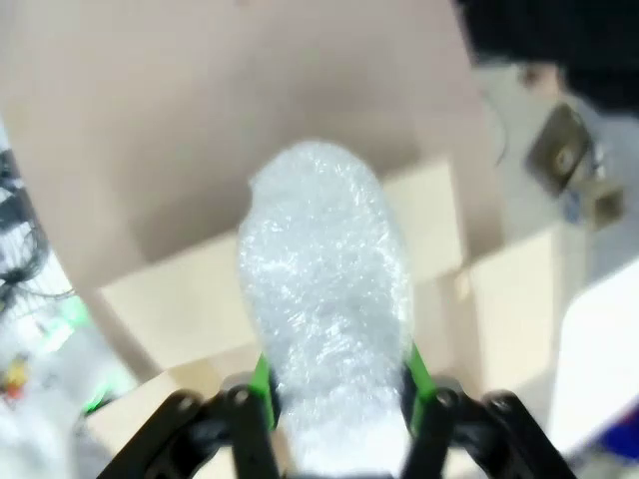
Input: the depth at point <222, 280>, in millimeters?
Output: roughly 310 millimeters
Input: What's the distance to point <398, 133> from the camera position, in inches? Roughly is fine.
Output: roughly 16 inches
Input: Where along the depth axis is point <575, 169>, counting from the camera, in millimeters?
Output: roughly 1364 millimeters
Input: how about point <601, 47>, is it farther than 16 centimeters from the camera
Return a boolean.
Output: true
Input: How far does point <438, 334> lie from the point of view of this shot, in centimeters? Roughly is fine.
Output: roughly 50 centimeters
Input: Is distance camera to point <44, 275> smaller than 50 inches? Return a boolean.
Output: true
